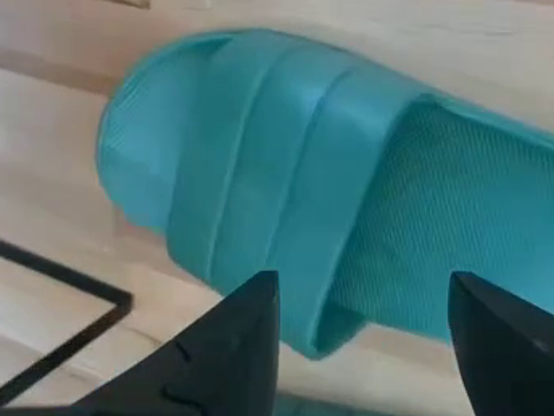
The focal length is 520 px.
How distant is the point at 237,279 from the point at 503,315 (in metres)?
0.13

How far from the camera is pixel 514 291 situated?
0.645ft

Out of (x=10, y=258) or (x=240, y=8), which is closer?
(x=240, y=8)

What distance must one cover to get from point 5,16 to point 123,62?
7.2 centimetres

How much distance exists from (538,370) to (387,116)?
0.11m

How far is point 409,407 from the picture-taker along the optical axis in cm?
25.2

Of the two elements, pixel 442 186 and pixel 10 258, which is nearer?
pixel 442 186

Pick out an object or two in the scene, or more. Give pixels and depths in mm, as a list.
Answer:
- strap [274, 158]: 180 mm

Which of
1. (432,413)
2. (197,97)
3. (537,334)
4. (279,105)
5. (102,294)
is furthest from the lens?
(102,294)

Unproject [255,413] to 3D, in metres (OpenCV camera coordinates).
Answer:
(-0.003, 0.032, 0.083)

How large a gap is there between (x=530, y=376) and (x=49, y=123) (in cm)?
27.2

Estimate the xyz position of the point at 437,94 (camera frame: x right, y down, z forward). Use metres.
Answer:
(0.058, -0.041, 0.184)

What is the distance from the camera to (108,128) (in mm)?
228

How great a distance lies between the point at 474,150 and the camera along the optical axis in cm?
18.9

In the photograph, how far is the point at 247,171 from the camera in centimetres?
18.6

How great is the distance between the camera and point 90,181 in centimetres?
28.6

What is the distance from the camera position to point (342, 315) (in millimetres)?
213

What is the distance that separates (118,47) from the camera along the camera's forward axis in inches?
9.87
